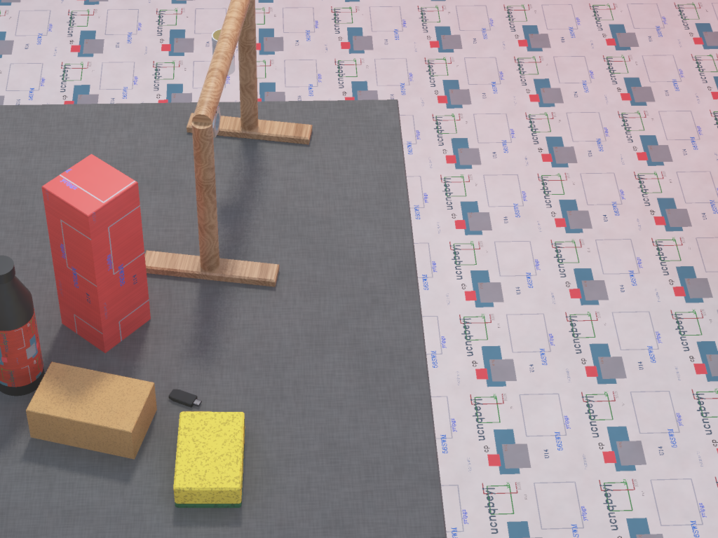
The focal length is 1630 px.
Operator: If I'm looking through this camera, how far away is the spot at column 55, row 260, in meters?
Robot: about 1.79 m
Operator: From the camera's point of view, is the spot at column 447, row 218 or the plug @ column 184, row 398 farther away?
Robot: the spot at column 447, row 218
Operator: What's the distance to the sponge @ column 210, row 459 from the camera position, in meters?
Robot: about 1.68 m
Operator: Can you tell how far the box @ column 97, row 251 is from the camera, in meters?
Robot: about 1.73 m
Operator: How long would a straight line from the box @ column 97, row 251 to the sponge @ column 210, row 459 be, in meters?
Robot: about 0.25 m
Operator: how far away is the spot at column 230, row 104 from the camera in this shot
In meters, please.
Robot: about 2.16 m
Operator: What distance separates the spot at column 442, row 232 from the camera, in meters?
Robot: about 3.32 m
